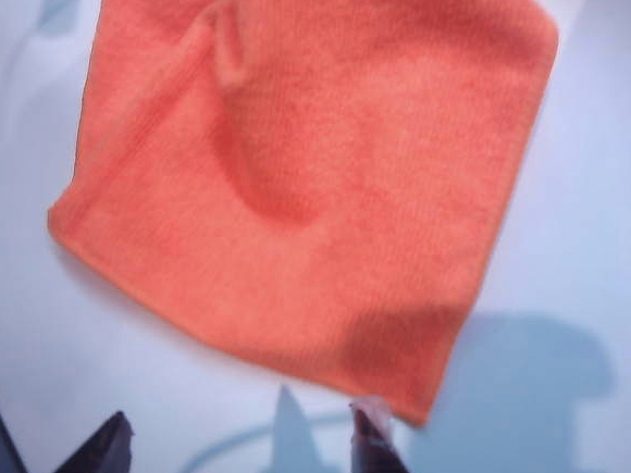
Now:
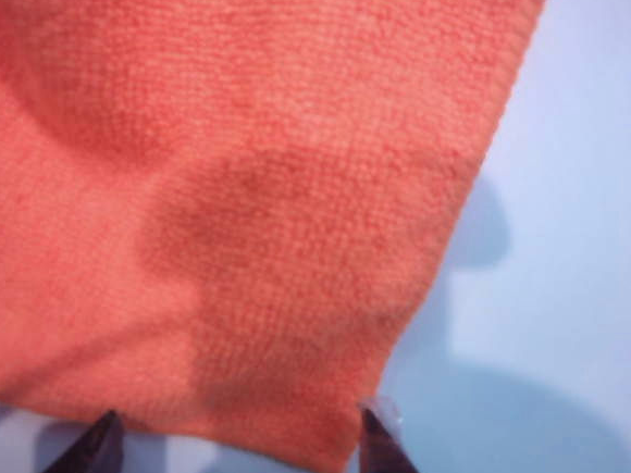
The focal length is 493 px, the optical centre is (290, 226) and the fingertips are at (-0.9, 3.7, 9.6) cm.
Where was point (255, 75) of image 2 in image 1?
[364, 170]
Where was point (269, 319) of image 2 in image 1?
[373, 300]
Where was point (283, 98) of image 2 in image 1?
[379, 181]
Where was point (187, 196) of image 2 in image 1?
[325, 238]
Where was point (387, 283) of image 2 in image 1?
[446, 284]
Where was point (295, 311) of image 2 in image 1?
[388, 296]
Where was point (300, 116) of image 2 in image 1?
[389, 190]
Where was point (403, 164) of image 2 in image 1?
[450, 213]
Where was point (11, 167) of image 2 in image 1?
[229, 225]
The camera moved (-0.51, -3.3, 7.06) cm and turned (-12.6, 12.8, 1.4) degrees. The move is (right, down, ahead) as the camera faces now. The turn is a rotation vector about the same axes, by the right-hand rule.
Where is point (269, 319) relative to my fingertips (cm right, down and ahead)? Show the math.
In image 1: (373, 300)
Lens distortion: small
Corrected for the turn = (373, 300) rotated by (12.6, -12.8, -1.4) degrees = (262, 190)
Shift in y = 190 - 319 = -129 px
Pixels from centre = 190 - 226 = -36 px
Depth = (focal length × move down - pixels from centre × move ahead) / shift = (493 × (-3.3) - (-36) × 7.06) / (-129) = (-1626.9 - (-254.16)) / (-129) = -1372.74 / (-129) = 10.6 cm
Right of the camera = (x - centre x) × depth / focal length = (269 - 290) × 10.6 / 493 = -0.5 cm
Down from the camera = (y - centre y) × depth / focal length = (319 - 226) × 10.6 / 493 = 2.0 cm
Offset = (right, down, depth) - fingertips = (-0.5, 2.0, 10.6) - (-0.9, 3.7, 9.6) = (0.4, -1.7, 1.0) cm
Is that point where the fingertips would close? no
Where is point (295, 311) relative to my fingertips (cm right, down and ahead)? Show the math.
In image 1: (388, 296)
Lens distortion: small
Corrected for the turn = (388, 296) rotated by (12.6, -12.8, -1.4) degrees = (276, 185)
Shift in y = 185 - 311 = -126 px
Pixels from centre = 185 - 226 = -41 px
Depth = (focal length × move down - pixels from centre × move ahead) / shift = (493 × (-3.3) - (-41) × 7.06) / (-126) = (-1626.9 - (-289.46)) / (-126) = -1337.44 / (-126) = 10.6 cm
Right of the camera = (x - centre x) × depth / focal length = (295 - 290) × 10.6 / 493 = 0.1 cm
Down from the camera = (y - centre y) × depth / focal length = (311 - 226) × 10.6 / 493 = 1.8 cm
Offset = (right, down, depth) - fingertips = (0.1, 1.8, 10.6) - (-0.9, 3.7, 9.6) = (1.0, -1.9, 1.0) cm
Is that point where the fingertips would close? no
